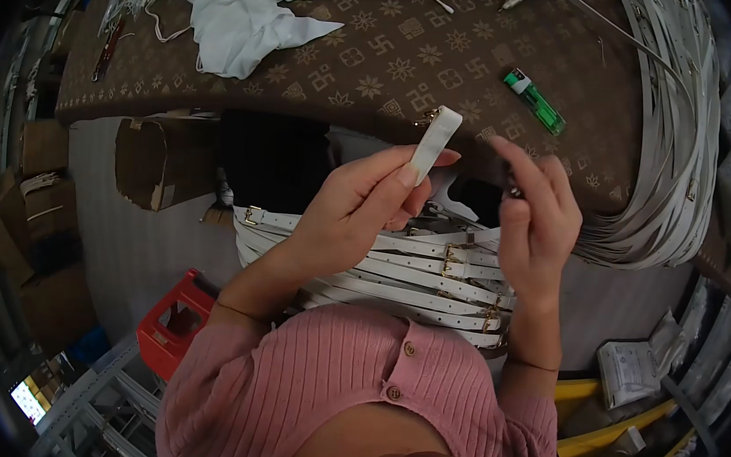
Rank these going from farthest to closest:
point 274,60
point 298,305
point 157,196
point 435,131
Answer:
point 157,196, point 298,305, point 274,60, point 435,131

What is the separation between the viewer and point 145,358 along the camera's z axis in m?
0.748

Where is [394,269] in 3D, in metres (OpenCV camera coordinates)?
(0.033, 0.046, 0.304)

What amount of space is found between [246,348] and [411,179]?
0.211 m

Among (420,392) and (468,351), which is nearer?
(420,392)

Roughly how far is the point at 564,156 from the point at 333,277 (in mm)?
292

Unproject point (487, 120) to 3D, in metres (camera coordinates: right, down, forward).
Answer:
(0.113, -0.100, 0.219)

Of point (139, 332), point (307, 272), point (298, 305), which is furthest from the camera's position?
point (139, 332)

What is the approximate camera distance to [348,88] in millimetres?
224

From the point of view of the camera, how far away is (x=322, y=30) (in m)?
0.212

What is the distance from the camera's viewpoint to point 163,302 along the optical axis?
87.5cm

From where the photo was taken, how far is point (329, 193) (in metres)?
0.166

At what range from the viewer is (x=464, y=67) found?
0.687 feet

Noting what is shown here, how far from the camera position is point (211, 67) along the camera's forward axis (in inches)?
8.32

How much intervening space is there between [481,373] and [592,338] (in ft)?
5.454

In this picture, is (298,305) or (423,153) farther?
(298,305)

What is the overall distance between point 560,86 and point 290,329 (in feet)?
1.189

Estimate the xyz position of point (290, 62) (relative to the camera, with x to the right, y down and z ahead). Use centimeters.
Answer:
(-7.5, -16.3, 22.1)

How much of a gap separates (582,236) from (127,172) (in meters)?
1.252

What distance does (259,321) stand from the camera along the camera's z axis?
0.937ft

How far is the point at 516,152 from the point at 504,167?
0.013 metres

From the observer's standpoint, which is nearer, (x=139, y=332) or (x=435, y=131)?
(x=435, y=131)

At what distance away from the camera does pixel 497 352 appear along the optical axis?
1.086 ft
